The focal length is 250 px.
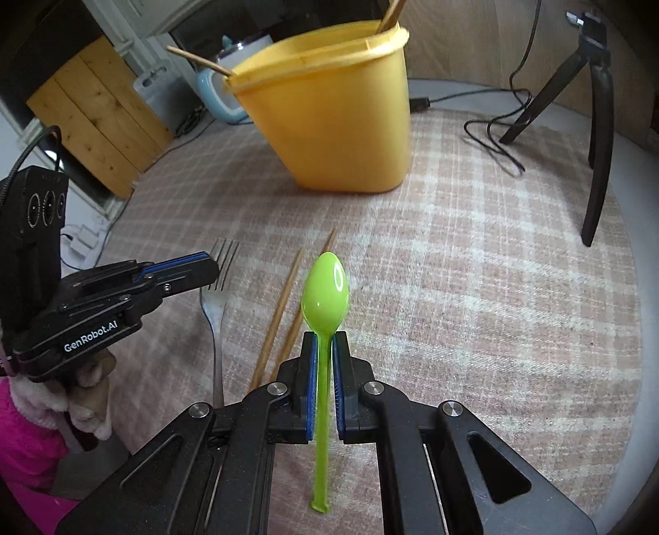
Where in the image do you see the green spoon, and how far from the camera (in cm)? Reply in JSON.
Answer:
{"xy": [325, 288], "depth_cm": 11.9}

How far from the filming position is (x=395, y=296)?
17.6 cm

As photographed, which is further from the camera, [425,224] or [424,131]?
[424,131]

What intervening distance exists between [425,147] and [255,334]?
0.818ft

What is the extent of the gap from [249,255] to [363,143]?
146 millimetres

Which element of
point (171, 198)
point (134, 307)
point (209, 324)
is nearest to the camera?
point (134, 307)

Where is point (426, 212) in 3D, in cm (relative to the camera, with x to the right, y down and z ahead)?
(8.5, -5.2, 19.8)

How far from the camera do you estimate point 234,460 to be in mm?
46

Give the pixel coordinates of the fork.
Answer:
(218, 284)

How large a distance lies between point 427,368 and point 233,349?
15.2 cm

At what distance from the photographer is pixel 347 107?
0.14 meters

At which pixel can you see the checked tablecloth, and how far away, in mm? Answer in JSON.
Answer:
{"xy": [474, 288], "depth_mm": 158}

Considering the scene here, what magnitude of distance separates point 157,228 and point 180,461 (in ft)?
1.27

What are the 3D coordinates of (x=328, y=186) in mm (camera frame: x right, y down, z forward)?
(3, -83, 233)

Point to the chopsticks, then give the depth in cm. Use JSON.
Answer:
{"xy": [277, 313], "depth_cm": 20.0}

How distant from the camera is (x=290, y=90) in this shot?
13.3 cm

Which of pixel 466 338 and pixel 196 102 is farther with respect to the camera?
pixel 196 102

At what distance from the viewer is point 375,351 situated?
163mm

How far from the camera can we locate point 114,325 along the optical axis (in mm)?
86

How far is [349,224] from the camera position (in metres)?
0.22

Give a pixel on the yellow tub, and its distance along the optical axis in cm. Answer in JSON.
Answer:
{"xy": [334, 111], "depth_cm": 14.5}

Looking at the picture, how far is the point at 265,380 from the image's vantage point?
6.97 inches
